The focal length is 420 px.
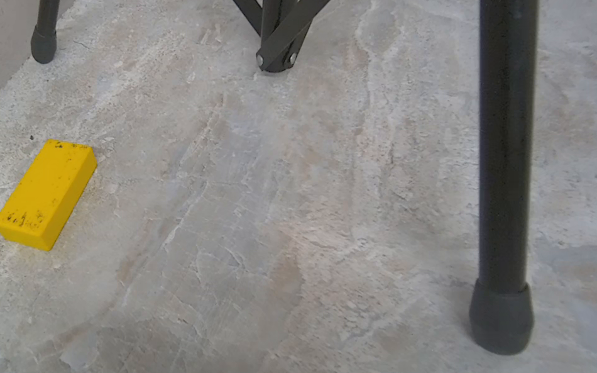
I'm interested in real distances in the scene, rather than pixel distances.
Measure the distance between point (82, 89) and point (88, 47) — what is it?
0.050 metres

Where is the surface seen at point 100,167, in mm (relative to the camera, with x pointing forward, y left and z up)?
(228, 115, 11)

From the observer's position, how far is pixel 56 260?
0.186 m

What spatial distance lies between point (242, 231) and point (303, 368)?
0.216 ft

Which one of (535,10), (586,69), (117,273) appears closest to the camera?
(535,10)

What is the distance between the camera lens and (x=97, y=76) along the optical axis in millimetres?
279

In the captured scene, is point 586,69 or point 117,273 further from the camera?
point 586,69

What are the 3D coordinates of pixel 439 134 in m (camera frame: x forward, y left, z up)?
(0.264, -0.070, 0.026)

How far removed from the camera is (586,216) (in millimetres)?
238

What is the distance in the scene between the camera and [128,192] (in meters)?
0.218

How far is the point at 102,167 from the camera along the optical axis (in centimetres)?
22.8

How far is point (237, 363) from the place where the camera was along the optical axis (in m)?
0.172

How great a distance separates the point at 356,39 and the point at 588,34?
0.422 feet

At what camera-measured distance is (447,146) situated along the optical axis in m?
0.258

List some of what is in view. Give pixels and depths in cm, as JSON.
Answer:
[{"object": "yellow block", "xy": [47, 198], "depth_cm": 19.4}]

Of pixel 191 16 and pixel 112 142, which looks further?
pixel 191 16

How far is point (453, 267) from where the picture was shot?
214 mm
